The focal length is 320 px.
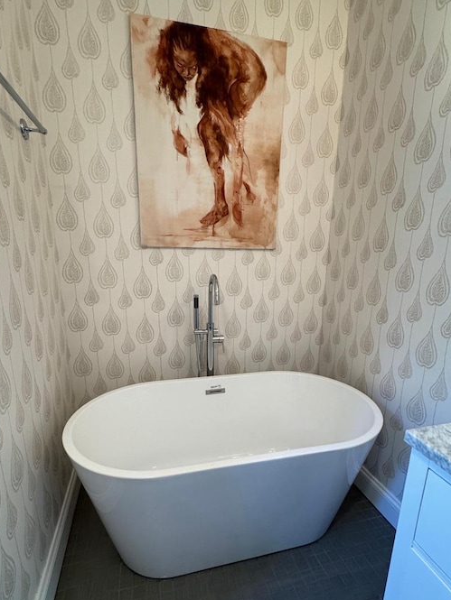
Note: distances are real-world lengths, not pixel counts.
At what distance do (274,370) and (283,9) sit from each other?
1.92 metres

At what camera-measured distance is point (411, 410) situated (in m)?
1.36

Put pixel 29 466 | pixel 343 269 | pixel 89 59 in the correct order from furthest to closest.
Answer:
pixel 343 269
pixel 89 59
pixel 29 466

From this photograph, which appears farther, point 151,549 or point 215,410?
point 215,410

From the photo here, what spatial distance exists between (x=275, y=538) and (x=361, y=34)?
2.37 metres

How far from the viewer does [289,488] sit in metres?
1.12

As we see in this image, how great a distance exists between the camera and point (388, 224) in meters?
1.52

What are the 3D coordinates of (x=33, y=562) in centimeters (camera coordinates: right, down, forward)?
(-64, 88, 98)

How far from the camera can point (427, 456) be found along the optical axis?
648mm

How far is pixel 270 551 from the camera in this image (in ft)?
4.12

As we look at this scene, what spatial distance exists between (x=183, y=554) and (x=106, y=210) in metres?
1.57

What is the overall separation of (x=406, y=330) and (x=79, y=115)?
179 centimetres

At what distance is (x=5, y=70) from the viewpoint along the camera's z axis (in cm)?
113

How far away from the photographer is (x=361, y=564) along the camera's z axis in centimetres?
123

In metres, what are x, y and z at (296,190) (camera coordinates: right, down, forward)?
(0.41, -0.61, 1.88)

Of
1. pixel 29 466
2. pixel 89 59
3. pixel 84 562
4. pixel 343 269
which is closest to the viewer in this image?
pixel 29 466

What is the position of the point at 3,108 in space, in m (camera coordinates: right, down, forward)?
(-0.70, -0.59, 1.04)

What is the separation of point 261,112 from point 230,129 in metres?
0.19

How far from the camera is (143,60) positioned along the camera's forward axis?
156 centimetres

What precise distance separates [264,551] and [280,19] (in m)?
2.49

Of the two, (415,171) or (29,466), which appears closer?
(29,466)

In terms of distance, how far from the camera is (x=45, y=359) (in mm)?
1277

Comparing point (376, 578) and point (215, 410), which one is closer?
point (376, 578)
